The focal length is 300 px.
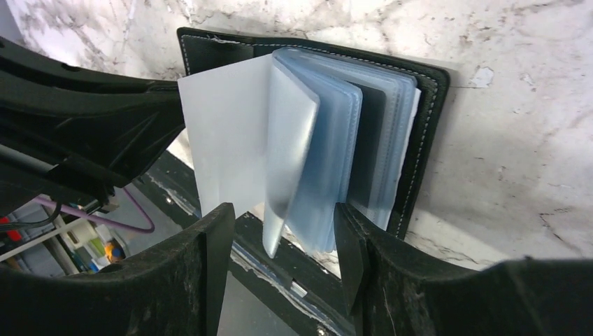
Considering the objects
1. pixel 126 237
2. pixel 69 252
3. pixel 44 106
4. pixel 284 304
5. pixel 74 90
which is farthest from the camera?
pixel 69 252

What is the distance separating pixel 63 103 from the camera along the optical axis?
15.2cm

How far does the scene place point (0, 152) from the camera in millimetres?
142

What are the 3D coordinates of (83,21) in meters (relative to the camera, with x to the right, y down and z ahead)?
(-0.233, -0.161, 0.324)

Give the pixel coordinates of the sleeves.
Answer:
(315, 140)

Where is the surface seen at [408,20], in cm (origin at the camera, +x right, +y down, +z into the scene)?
(4.3, -5.9, 11.8)

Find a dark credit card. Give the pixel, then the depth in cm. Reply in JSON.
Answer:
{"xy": [374, 140], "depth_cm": 13.2}

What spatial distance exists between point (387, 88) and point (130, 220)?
59.7 centimetres

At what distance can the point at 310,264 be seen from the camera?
244mm

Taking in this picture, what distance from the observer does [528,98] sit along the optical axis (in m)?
0.10

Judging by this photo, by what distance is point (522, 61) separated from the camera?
10.1 centimetres

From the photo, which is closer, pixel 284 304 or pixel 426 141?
pixel 426 141

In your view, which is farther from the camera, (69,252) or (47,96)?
(69,252)

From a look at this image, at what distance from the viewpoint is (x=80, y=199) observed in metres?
0.18

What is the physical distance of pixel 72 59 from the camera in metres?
0.41

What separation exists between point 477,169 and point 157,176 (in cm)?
36.0

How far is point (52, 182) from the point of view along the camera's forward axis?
165mm

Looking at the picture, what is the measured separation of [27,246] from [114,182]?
8.622ft

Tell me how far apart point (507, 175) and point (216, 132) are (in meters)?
0.13
